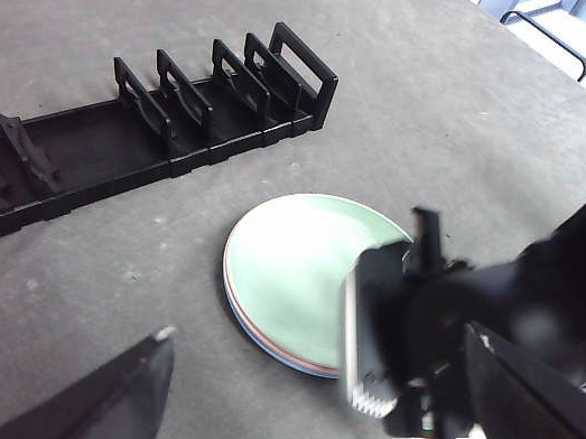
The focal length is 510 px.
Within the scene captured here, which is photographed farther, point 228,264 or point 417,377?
point 228,264

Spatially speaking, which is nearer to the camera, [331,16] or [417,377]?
[417,377]

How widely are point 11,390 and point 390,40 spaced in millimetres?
720

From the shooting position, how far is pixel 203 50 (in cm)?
70.0

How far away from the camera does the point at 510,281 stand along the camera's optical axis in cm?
23.9

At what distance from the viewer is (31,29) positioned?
64.5 cm

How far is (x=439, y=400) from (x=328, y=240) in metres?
0.309

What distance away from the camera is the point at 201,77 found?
66.5 cm

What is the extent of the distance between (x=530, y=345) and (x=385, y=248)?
0.103 m

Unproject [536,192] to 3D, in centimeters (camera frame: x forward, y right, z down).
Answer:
(68.2, 33.3, -3.8)

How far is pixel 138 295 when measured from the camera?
45.7 centimetres

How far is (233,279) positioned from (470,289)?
10.49 inches

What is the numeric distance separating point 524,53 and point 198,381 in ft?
2.768

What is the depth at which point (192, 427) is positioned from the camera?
0.398 m

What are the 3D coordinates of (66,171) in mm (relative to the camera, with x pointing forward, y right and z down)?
(515, -222, -47)

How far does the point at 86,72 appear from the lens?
0.621m

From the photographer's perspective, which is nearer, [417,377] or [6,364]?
[417,377]

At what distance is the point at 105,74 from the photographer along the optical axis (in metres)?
0.625

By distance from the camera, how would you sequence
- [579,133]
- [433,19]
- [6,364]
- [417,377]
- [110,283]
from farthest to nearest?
[433,19] → [579,133] → [110,283] → [6,364] → [417,377]

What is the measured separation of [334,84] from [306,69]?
12.3cm

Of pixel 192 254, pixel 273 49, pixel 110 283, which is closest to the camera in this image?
pixel 110 283

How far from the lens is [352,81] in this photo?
743mm

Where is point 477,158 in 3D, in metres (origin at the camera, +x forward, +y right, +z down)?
(0.698, 0.258, -0.085)
